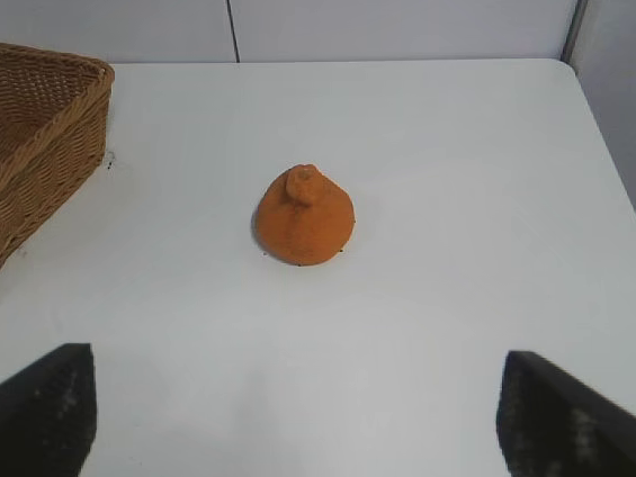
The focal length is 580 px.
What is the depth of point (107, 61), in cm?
70.4
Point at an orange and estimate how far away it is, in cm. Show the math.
Pixel: (305, 216)
Endpoints: (273, 257), (335, 182)
Size in pixels = sqrt((335 - 273)**2 + (257 - 182)**2) = 97 px
Physical size ~ 7.9 cm
Distance = focal length * physical size / size in pixels = 580 * 7.9 / 97 = 47.2 cm
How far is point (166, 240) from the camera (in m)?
0.49
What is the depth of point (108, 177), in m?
0.56
